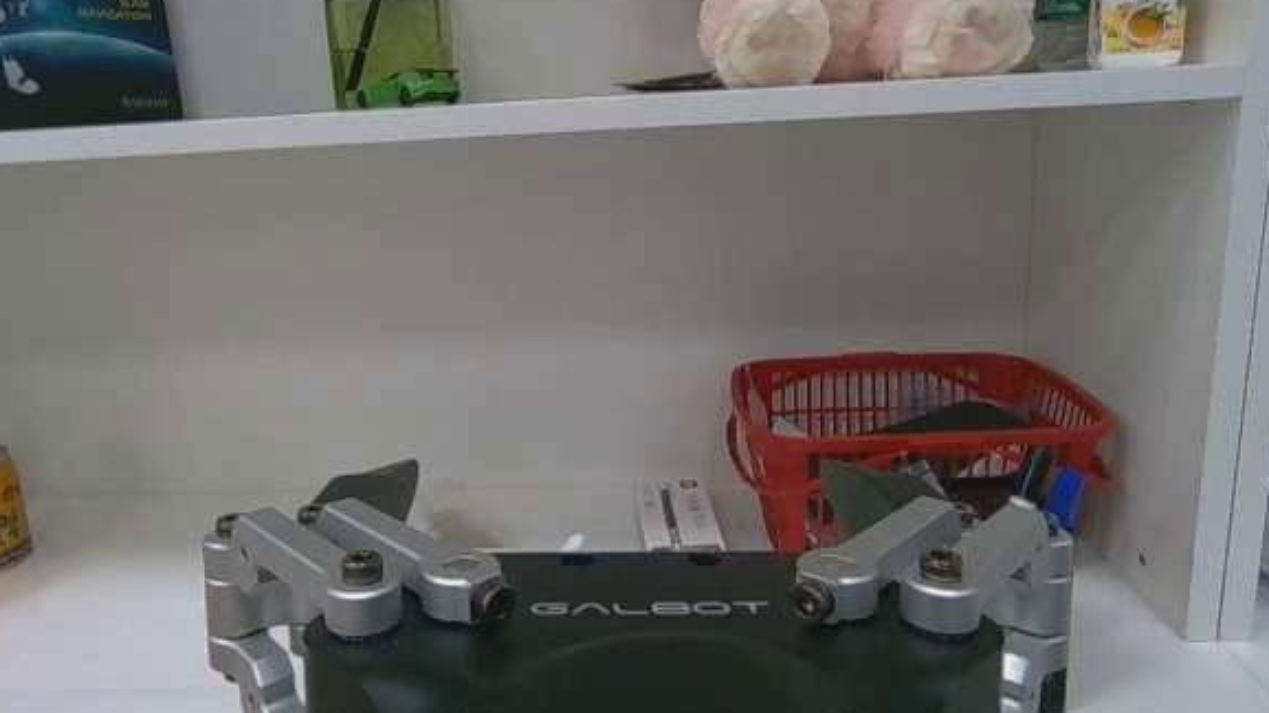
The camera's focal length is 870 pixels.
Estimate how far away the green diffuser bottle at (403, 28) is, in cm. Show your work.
True size ≈ 8.8 cm
Edges: (331, 37), (449, 23)
Apparent size = √((449 - 331)² + (37 - 23)²) = 119 px
Distance from the camera = focal length × true size / apparent size = 870 × 8.8 / 119 = 64.3 cm
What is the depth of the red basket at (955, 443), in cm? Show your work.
True size ≈ 28.0 cm
Edges: (734, 460), (1111, 432)
Apparent size = √((1111 - 734)² + (460 - 432)²) = 378 px
Distance from the camera = focal length × true size / apparent size = 870 × 28.0 / 378 = 64.4 cm
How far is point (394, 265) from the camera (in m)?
0.71
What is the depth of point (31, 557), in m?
0.67
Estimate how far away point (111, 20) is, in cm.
62.5
